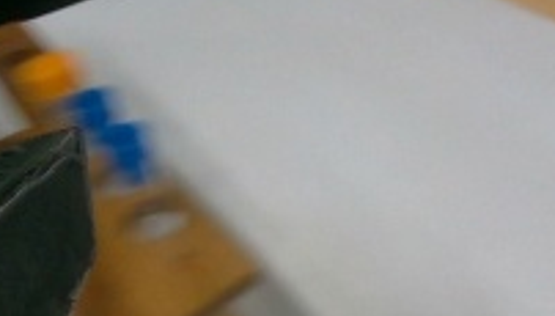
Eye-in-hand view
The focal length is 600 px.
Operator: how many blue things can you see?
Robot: two
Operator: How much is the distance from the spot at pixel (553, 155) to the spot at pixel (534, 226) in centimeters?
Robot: 5.9
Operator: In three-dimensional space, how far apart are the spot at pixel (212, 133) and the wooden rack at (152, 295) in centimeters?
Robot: 20.1
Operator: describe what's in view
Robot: A blurry close-up of a brown wooden rack with a round hole, two blue objects and an orange one along it, next to a plain white surface, with a dark gripper finger at the left edge.
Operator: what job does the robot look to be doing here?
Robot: probably placing or removing items in a holder
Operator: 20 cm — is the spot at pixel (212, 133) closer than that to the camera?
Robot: no
